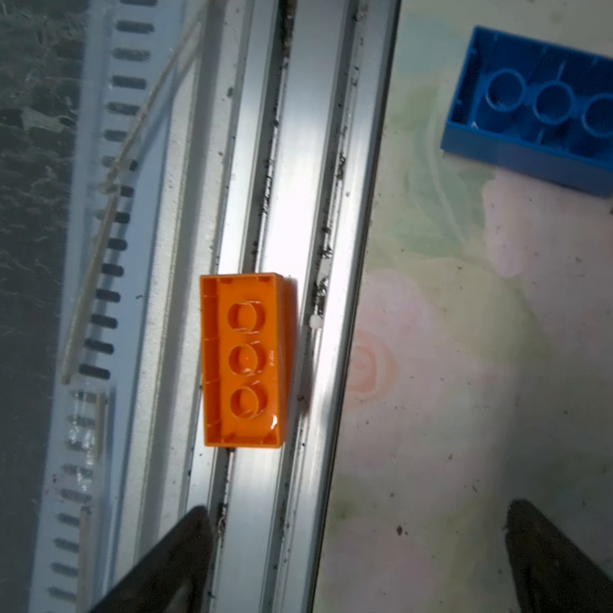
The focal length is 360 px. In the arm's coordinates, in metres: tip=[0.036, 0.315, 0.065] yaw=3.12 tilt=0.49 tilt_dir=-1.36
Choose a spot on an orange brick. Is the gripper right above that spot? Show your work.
Orange brick: pixel (246, 302)
Spot straight below the gripper: (366, 446)
Gap right in the image ≈ -0.047 m
Gap up in the image ≈ 0.056 m
Image right, in the arm's axes = (cos(yaw), sin(yaw)) = (cos(3.12), sin(3.12)) = (-1.000, 0.022)
Image up, in the arm's axes = (-sin(yaw), cos(yaw)) = (-0.022, -1.000)
Move = gap right × image right + gap up × image up = -0.047 × (-1.000, 0.022) + 0.056 × (-0.022, -1.000) = (0.046, -0.057) m
New position = tip + move = (0.036, 0.315) + (0.046, -0.057) = (0.082, 0.258) m
Length of the move = √(0.046² + (-0.057)²) = 0.073 m
Lined up (within 0.02 m)? 0.073 ≥ 0.02, so no
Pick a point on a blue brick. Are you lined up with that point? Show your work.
Blue brick: pixel (555, 112)
Spot straight below the gripper: (366, 446)
Gap right in the image ≈ 0.066 m
Gap up in the image ≈ 0.117 m
Image right, in the arm's axes = (cos(yaw), sin(yaw)) = (cos(3.12), sin(3.12)) = (-1.000, 0.022)
Image up, in the arm's axes = (-sin(yaw), cos(yaw)) = (-0.022, -1.000)
Move = gap right × image right + gap up × image up = 0.066 × (-1.000, 0.022) + 0.117 × (-0.022, -1.000) = (-0.069, -0.116) m
New position = tip + move = (0.036, 0.315) + (-0.069, -0.116) = (-0.033, 0.199) m
Length of the move = √((-0.069)² + (-0.116)²) = 0.135 m
Lined up (within 0.02 m)? 0.135 ≥ 0.02, so no
